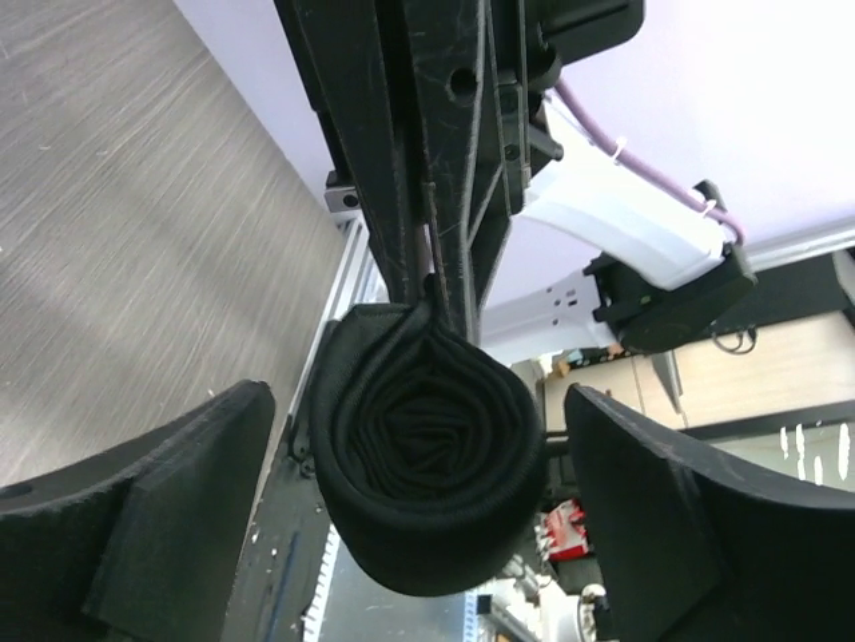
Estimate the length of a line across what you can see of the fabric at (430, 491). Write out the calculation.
Real size ≈ 6.8 cm
Edge pixels: (416, 306), (439, 594)
Size in pixels = √((439 − 416)² + (594 − 306)²) = 289 px
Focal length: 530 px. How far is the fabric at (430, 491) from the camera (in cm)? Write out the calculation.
Depth = focal length × real size ÷ size in pixels = 530 × 6.8 ÷ 289 = 12.5 cm
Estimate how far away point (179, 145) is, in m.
0.523
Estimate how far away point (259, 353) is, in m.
0.548
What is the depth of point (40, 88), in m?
0.404
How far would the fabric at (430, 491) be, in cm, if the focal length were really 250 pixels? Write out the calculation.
Depth = focal length × real size ÷ size in pixels = 250 × 6.8 ÷ 289 = 5.9 cm
